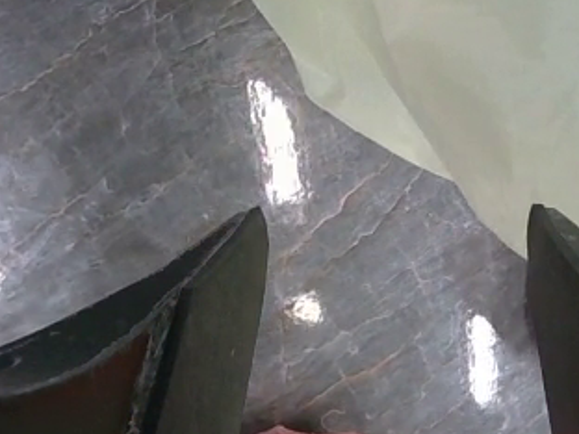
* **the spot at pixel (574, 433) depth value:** 109 millimetres
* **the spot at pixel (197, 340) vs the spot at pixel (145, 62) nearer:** the spot at pixel (197, 340)
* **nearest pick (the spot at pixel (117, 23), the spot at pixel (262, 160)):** the spot at pixel (117, 23)
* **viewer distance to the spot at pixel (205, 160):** 274 millimetres
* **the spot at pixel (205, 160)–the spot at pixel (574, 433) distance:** 188 millimetres
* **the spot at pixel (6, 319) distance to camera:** 273 millimetres
